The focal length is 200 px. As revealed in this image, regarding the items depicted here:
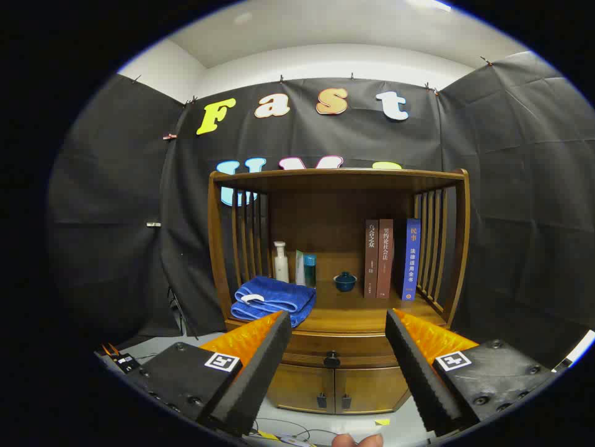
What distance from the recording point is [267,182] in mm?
490

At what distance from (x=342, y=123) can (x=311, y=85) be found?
434mm

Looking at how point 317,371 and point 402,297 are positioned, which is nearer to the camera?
point 317,371

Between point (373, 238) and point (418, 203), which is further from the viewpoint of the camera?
point (418, 203)

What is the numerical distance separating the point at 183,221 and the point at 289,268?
0.905 m

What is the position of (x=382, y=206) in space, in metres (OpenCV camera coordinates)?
(0.297, -0.072, 0.668)

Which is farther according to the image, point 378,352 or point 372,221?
point 372,221

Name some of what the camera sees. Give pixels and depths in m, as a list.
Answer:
- folded blue towel (274,301): 0.455 m
- white bottle (281,262): 0.645 m
- teal container (310,269): 0.625 m
- small dark lidded cup (345,281): 0.602 m
- drawer (336,347): 0.376 m
- countertop (355,313): 0.458 m

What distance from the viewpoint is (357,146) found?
1026mm

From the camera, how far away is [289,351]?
16.42 inches

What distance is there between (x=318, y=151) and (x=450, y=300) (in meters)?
1.015

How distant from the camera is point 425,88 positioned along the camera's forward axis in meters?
0.891

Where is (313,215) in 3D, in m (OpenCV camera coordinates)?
(0.056, -0.035, 0.734)

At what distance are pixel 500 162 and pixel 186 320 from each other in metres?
2.266

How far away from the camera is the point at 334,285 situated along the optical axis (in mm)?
674

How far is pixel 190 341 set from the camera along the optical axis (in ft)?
3.821

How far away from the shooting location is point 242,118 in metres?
1.140

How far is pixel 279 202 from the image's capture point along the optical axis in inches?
30.09
